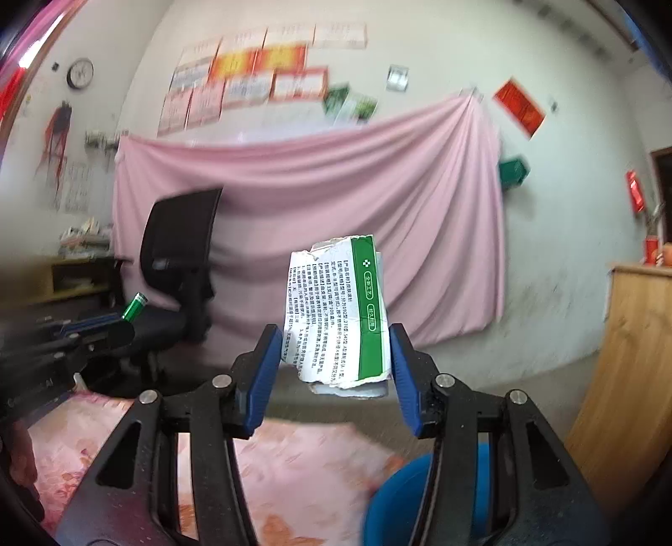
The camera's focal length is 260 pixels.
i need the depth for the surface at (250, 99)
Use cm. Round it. Around 101 centimetres.
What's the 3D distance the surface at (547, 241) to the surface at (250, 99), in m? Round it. About 1.70 metres, straight-line.
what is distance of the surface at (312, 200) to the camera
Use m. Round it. Somewhere near 1.00 metres.
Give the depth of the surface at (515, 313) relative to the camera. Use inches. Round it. Maybe 41 inches.
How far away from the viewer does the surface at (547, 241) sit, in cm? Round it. Its depth is about 102 centimetres.
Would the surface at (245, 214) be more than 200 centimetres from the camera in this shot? No
